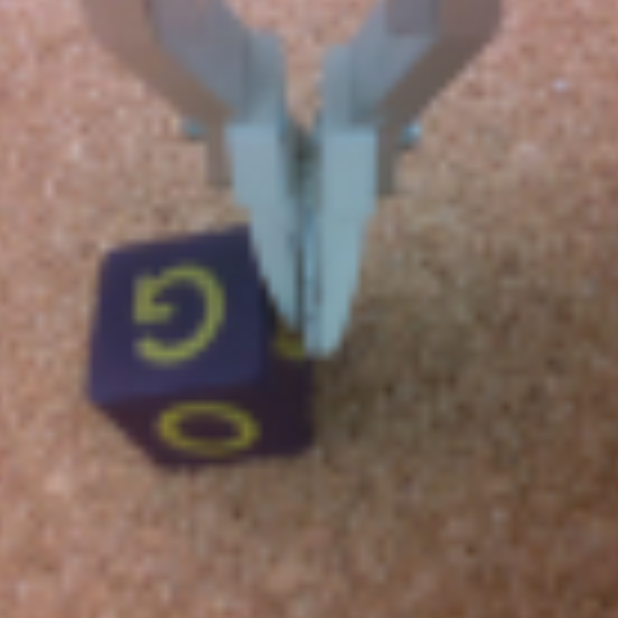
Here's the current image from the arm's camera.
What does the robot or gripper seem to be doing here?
Reaching for a cube
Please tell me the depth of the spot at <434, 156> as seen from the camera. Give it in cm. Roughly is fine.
~23 cm.
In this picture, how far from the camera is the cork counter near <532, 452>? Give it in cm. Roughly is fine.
~19 cm.
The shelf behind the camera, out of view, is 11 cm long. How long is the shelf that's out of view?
The shelf is 11 cm long.
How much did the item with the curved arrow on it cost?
Can't tell from the photo
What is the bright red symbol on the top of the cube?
The symbol on top isn't red; it's a yellow curved arrow.
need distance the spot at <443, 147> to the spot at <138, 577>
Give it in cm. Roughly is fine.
~12 cm.
